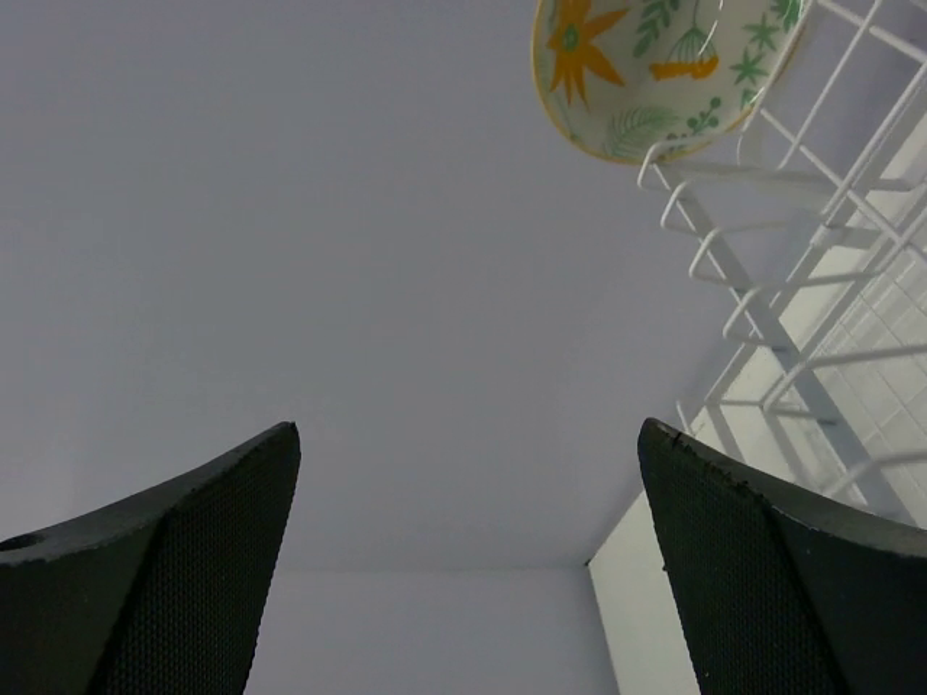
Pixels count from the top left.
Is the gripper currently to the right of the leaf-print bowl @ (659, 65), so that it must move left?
nope
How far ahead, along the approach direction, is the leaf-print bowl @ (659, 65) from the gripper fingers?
230 mm
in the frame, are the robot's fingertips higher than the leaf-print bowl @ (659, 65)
nope
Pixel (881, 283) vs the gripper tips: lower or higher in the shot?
higher
